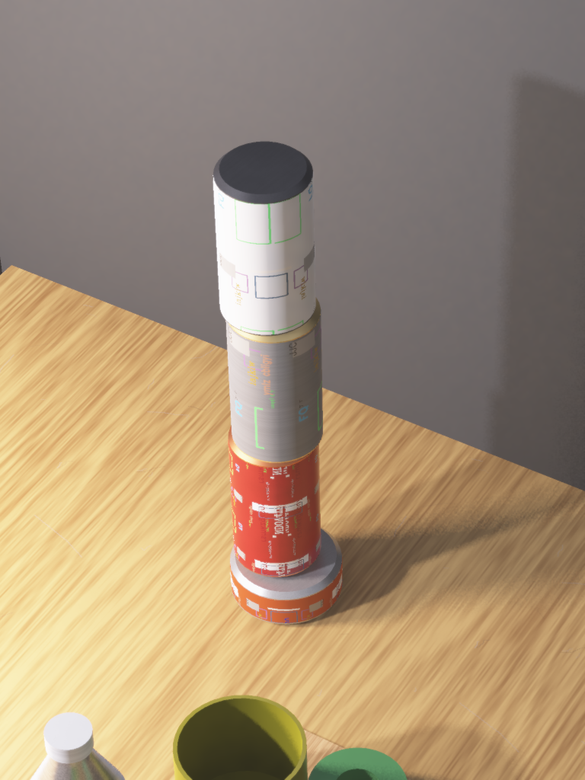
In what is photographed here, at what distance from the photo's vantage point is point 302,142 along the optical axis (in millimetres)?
1934

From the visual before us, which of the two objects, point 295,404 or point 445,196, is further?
point 445,196

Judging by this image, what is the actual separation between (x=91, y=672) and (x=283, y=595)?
15.3 cm

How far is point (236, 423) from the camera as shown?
179.3cm

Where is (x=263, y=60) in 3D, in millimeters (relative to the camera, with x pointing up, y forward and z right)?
(249, 1905, -22)

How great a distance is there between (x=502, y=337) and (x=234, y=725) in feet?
1.285

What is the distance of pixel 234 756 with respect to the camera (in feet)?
5.818

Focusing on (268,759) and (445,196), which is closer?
(268,759)

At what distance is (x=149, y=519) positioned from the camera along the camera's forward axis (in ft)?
6.508

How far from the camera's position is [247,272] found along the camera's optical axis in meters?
1.678

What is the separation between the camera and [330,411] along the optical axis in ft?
6.801

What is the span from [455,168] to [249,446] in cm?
26.4

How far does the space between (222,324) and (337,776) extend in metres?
0.491

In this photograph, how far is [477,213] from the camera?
1.879m

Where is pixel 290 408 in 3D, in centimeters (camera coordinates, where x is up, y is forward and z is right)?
(-1.3, 176.3, -0.1)

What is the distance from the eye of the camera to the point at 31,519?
1.987m

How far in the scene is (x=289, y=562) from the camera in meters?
1.872

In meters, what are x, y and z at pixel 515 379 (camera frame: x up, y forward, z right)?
(0.008, 1.964, 0.174)

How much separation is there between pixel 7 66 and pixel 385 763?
0.677 meters

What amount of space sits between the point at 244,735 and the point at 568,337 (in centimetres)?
39.9
